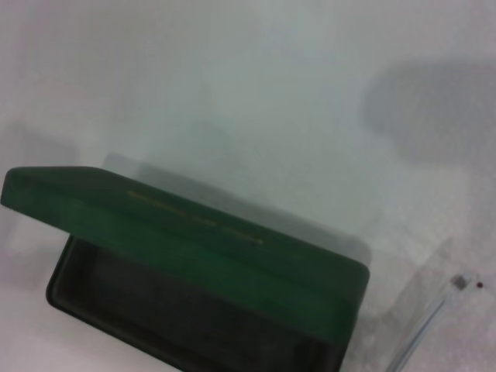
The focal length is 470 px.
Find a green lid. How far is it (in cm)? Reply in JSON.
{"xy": [302, 286], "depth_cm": 17.9}
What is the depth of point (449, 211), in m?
0.239
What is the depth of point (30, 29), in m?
0.319
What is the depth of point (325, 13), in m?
0.272
